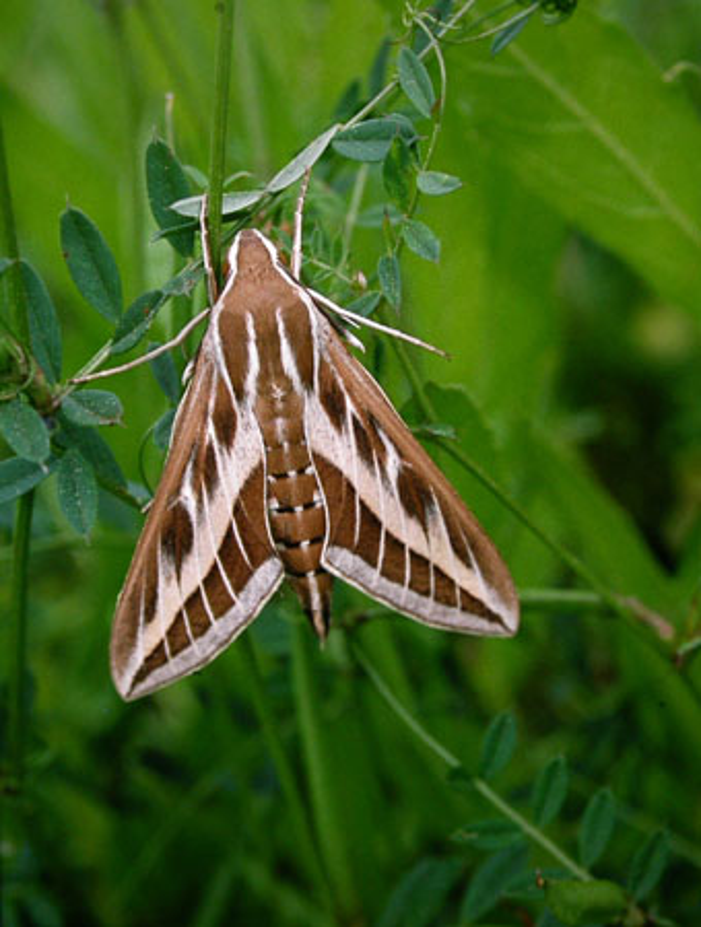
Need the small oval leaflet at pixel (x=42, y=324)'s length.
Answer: 11 mm
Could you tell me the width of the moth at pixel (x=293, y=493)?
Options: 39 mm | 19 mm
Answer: 39 mm
